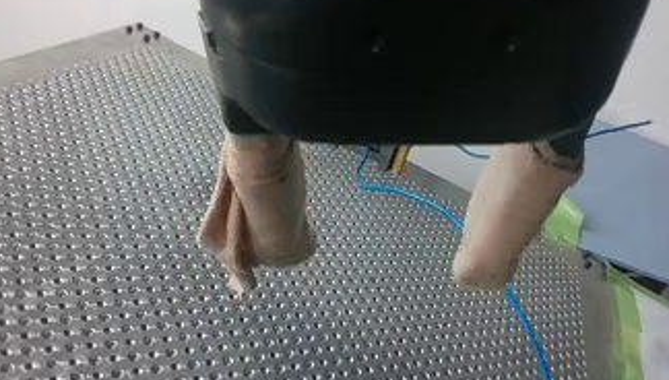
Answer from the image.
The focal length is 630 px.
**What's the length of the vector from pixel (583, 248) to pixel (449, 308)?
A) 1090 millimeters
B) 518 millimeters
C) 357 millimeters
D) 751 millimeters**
C)

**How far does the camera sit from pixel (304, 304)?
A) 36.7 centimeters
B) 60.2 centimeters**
B)

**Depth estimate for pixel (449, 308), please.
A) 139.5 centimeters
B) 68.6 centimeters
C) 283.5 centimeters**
B)

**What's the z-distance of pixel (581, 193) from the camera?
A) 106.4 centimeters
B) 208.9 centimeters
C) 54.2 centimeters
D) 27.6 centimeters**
A)

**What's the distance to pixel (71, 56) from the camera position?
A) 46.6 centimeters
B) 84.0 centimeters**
B)

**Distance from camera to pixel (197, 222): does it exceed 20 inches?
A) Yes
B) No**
A)

